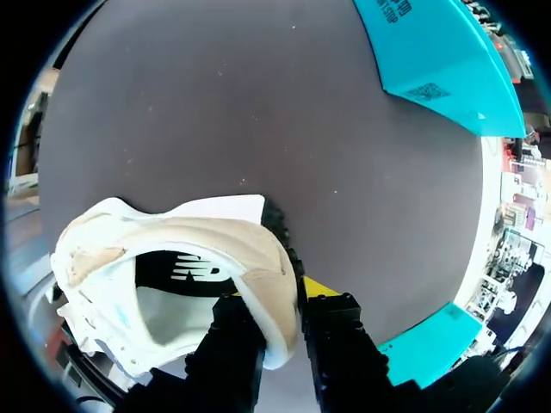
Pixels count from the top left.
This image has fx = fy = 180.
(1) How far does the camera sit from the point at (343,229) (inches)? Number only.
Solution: 6.9
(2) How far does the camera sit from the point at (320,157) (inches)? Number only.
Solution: 6.2
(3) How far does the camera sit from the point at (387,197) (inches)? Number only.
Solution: 7.0
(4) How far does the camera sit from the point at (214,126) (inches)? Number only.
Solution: 5.4
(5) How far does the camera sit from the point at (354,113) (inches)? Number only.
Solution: 6.0
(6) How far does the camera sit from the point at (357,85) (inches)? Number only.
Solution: 5.7
